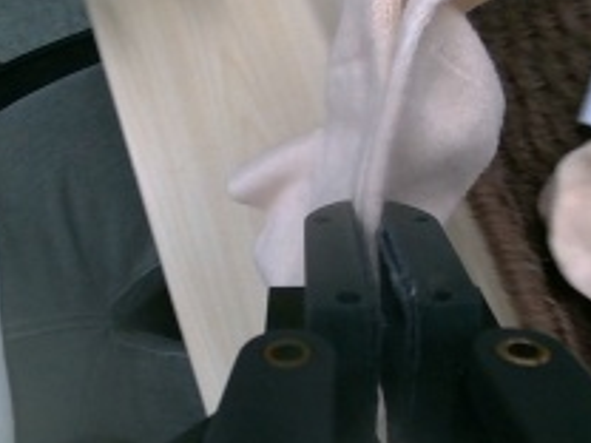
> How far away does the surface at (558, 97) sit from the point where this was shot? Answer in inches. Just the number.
11.2
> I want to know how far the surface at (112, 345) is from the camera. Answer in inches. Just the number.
17.8
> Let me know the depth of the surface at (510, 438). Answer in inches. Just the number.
2.4
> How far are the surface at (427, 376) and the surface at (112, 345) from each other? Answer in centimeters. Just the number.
40.7
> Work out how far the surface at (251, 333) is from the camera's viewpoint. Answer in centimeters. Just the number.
32.0
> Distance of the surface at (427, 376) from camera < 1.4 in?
No.
